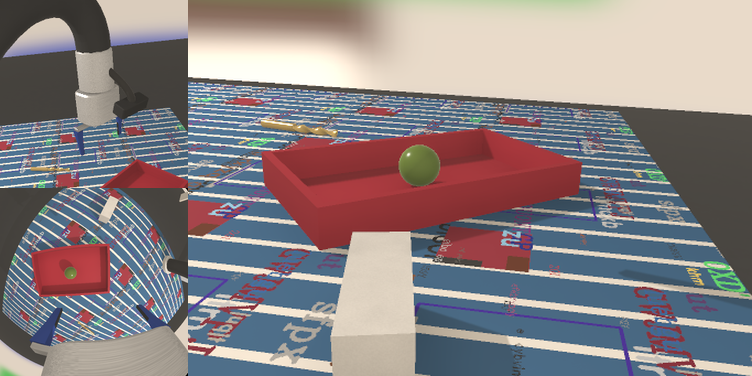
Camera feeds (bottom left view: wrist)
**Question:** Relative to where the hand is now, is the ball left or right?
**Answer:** left

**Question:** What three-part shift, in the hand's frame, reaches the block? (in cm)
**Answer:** right by 4.8, up by 21.3 and forward by 16.1

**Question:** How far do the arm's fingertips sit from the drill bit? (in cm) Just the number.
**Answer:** 32.9

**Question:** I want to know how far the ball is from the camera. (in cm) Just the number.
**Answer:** 25.1

